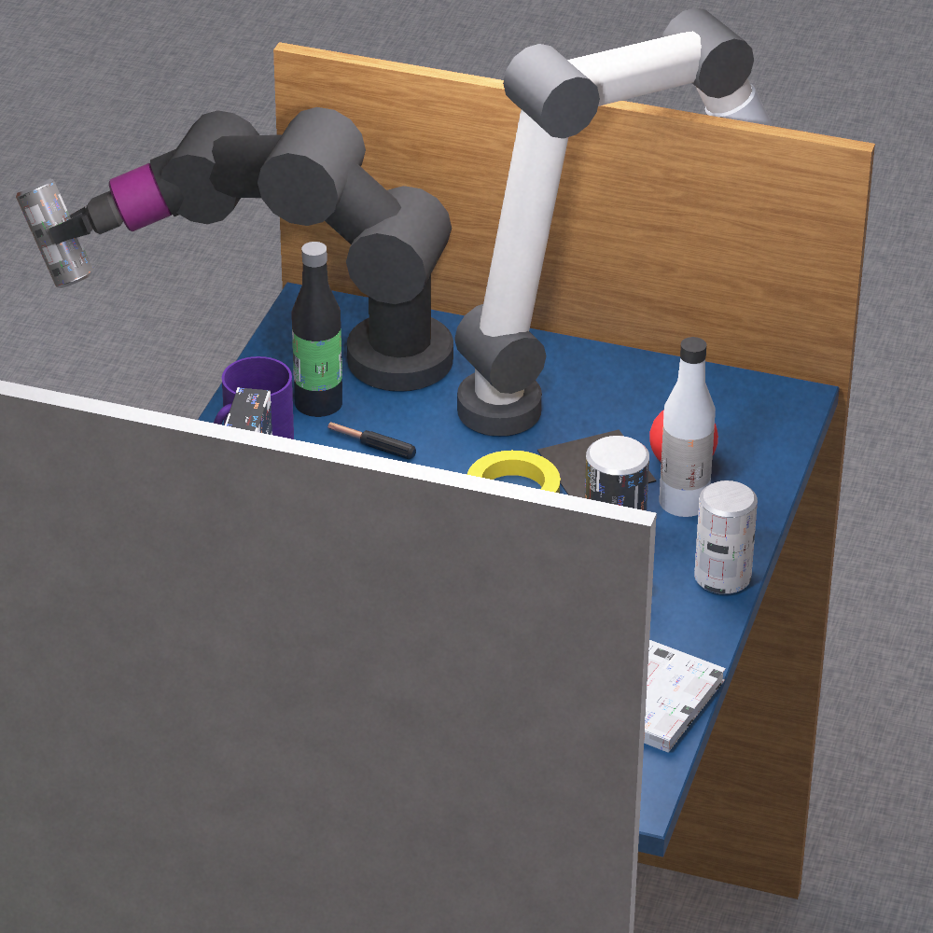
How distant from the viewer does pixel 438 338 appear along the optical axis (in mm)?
3970

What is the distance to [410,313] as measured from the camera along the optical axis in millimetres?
3897

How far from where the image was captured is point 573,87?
361.2 cm

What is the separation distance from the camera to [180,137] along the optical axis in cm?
615.1

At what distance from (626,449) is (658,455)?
0.434 ft

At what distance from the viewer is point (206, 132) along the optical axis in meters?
3.98

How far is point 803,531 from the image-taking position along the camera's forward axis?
4.12m

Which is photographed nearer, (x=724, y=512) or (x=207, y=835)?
(x=207, y=835)

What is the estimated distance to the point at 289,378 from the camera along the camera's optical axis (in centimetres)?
376.9

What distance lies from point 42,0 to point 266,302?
4.022 ft

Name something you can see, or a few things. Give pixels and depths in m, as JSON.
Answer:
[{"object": "can", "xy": [618, 472], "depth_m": 3.633}]

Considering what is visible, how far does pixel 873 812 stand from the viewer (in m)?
4.66

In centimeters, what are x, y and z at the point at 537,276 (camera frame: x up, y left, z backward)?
(22.8, -8.6, -377.3)

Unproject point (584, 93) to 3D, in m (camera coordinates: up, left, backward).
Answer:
(0.431, -0.136, -3.626)

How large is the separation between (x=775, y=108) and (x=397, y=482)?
350.3 cm

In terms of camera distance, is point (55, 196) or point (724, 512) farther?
point (55, 196)

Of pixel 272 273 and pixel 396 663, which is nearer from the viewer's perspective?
pixel 396 663

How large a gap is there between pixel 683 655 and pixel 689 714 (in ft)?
0.32
